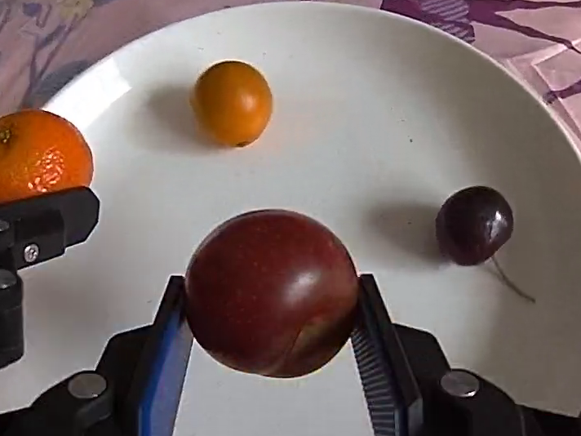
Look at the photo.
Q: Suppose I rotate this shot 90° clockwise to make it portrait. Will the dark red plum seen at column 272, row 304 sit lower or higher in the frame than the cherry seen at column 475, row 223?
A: higher
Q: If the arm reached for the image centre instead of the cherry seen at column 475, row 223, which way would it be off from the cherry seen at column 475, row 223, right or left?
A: left
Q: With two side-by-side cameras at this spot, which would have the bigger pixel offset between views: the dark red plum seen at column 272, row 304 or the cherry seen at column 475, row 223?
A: the dark red plum
